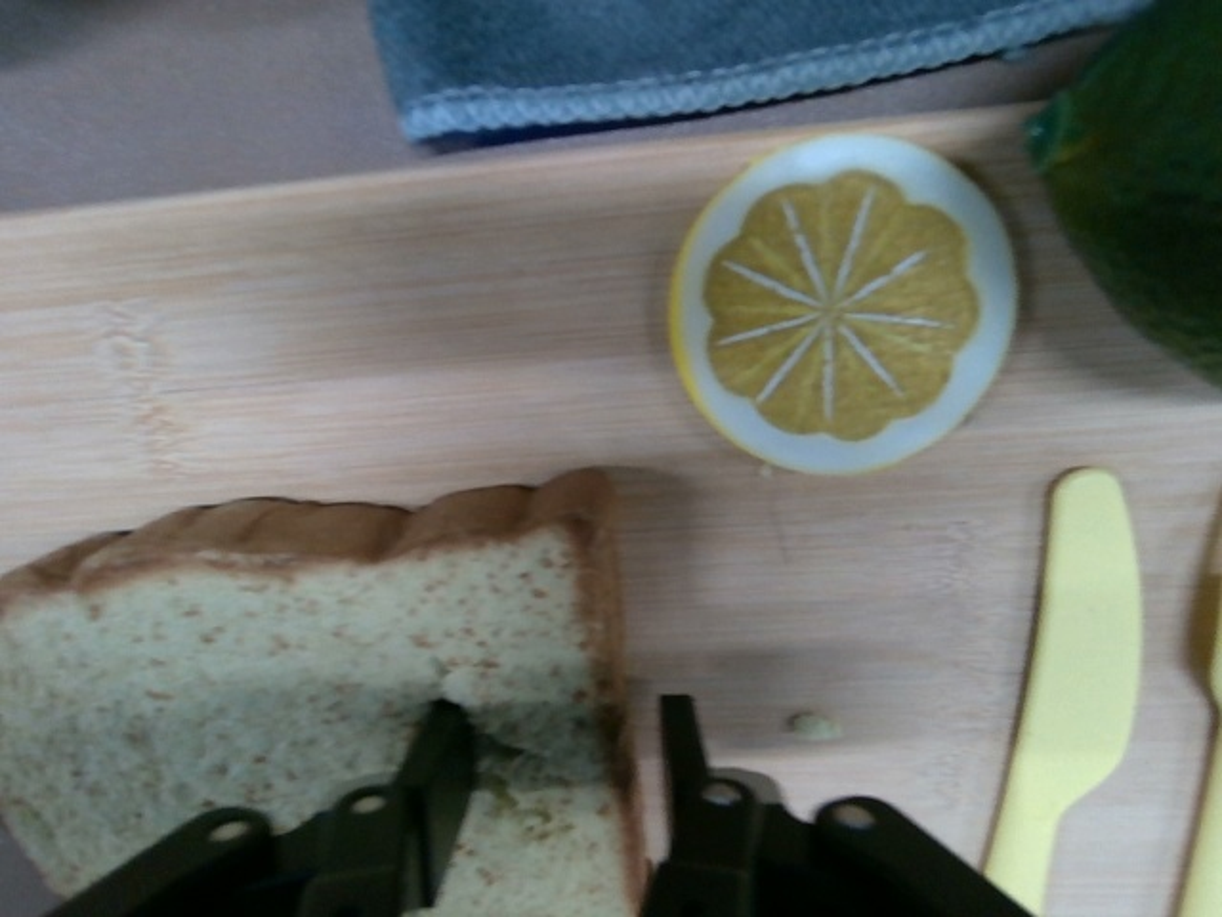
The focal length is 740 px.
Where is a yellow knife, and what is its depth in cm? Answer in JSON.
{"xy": [1079, 702], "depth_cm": 15.4}
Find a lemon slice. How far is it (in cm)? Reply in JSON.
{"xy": [846, 287], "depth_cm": 12.5}
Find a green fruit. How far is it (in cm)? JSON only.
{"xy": [1127, 148], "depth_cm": 8.2}
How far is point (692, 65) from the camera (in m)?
0.125
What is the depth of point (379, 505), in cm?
15.3
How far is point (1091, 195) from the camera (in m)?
0.088
